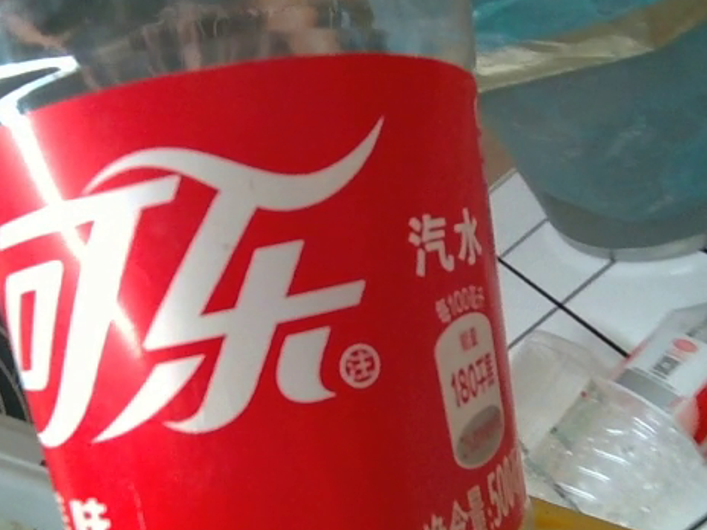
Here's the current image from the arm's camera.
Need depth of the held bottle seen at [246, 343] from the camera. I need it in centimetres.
4.8
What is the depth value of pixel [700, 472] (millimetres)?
353
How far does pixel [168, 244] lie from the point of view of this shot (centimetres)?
4.8
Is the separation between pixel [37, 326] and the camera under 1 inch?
nope
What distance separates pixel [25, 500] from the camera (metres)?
0.359
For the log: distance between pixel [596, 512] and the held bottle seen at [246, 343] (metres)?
0.390
